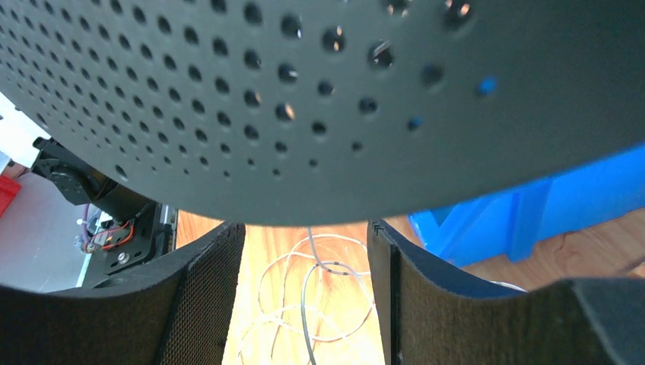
1. How far is the surface at column 352, row 334 located from the surface at column 347, row 274?
5.3 cm.
2. Estimate depth: the surface at column 268, row 272.
33.4 cm.
3. The surface at column 347, row 274 vs the surface at column 567, row 265, which is nearer the lens?
The surface at column 567, row 265.
4. Find the depth of the surface at column 125, row 300.
5.6 cm.
